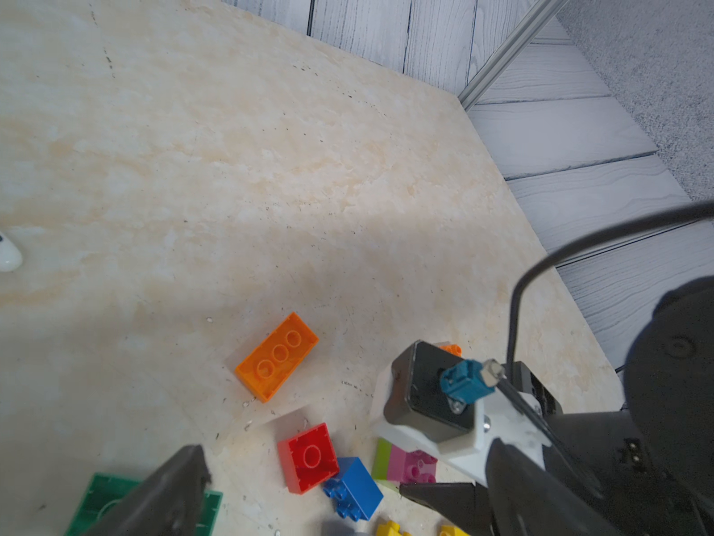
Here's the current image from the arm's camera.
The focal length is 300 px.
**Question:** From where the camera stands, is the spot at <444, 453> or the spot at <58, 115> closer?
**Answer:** the spot at <444, 453>

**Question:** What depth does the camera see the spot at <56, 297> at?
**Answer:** about 17.0 centimetres

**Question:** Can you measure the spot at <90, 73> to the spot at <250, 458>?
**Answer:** about 31.9 centimetres

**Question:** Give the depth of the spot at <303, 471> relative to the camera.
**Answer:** about 19.0 centimetres

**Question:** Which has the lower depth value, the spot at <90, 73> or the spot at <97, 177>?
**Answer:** the spot at <97, 177>

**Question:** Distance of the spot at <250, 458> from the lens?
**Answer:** about 19.0 centimetres

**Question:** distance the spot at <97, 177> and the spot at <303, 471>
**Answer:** about 24.6 centimetres

